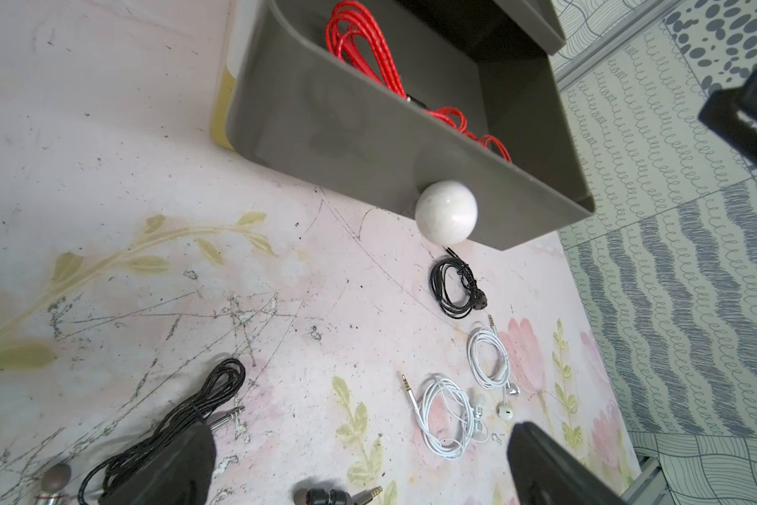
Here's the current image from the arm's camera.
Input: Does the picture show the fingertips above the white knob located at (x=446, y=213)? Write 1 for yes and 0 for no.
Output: 0
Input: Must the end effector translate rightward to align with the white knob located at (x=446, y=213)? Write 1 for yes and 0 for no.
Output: 1
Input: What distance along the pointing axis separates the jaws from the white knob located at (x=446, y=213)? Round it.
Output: 3 in
